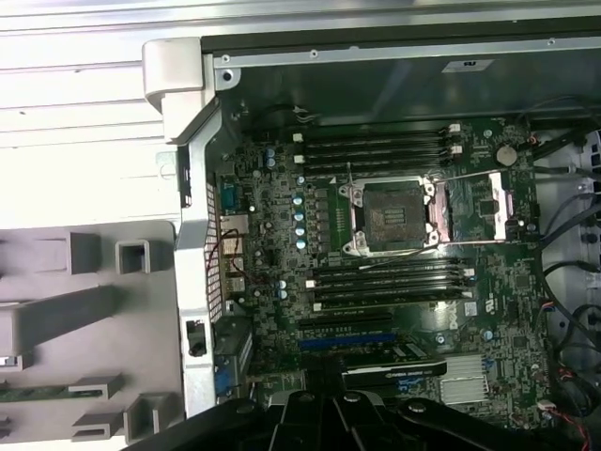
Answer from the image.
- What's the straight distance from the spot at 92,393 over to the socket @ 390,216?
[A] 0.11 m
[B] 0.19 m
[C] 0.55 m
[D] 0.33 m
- D
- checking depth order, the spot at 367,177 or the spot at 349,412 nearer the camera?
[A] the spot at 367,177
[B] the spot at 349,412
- B
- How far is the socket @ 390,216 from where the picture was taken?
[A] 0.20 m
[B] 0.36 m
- B
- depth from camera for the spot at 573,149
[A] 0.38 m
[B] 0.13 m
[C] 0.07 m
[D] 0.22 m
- A
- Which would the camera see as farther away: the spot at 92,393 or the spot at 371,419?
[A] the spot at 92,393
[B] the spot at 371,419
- A
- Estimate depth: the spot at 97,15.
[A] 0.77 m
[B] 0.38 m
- B
